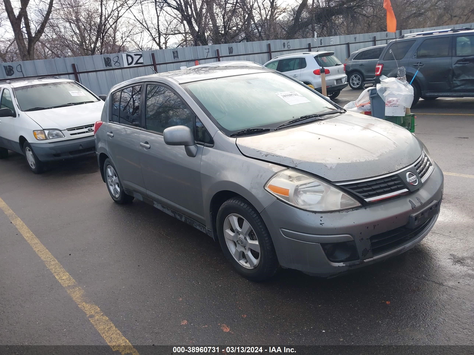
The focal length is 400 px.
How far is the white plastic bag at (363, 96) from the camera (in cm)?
619.1
